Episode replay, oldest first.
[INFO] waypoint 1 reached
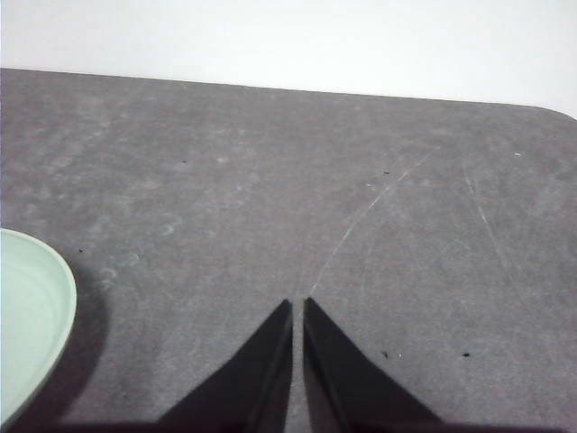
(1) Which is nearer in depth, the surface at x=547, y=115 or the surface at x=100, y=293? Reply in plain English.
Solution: The nearer one is the surface at x=100, y=293.
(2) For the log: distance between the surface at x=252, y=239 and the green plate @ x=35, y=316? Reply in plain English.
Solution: Looks like 0.159m.
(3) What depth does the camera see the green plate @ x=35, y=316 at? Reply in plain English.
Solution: It's about 0.257m away.
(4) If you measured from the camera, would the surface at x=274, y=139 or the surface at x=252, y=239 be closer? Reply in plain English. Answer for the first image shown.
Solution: Going with the surface at x=252, y=239.
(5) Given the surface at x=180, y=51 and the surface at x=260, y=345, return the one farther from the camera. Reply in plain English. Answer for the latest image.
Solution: The surface at x=180, y=51 is the farther one.
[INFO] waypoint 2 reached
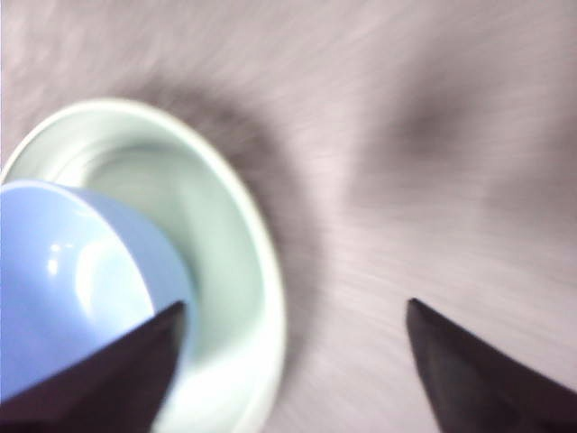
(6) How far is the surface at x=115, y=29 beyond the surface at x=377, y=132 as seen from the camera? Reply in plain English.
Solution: Depth difference is 0.046m.
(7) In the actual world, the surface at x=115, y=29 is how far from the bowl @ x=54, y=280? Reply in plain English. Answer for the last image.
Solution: That's roughly 0.148m.
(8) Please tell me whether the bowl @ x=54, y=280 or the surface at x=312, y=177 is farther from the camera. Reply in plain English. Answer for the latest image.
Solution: That would be the bowl @ x=54, y=280.
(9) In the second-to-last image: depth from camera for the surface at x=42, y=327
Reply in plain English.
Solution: The camera is 0.251m from the surface at x=42, y=327.
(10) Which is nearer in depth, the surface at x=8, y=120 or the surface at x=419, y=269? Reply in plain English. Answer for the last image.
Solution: The surface at x=419, y=269.
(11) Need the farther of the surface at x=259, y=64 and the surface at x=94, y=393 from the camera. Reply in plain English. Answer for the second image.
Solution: The surface at x=259, y=64, it's more distant.
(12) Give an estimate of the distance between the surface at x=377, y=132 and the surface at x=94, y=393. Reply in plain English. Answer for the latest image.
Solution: About 0.150m.
